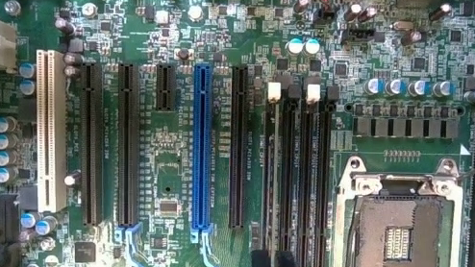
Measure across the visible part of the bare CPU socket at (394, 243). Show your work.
Actual size ≈ 5.1 cm
Endpoints: (354, 242), (438, 245)
Apparent size = sqrt((438 - 354)^2 + (245 - 242)^2) = 84 px
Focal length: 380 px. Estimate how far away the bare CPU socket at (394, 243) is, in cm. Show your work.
Distance = focal length * actual size / apparent size = 380 * 5.1 / 84 = 23.1 cm
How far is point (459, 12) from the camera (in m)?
0.216
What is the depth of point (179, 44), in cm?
21.2
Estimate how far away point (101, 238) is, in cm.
21.7
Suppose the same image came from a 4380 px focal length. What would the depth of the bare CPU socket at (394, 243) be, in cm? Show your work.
Distance = focal length * actual size / apparent size = 4380 * 5.1 / 84 = 265.9 cm
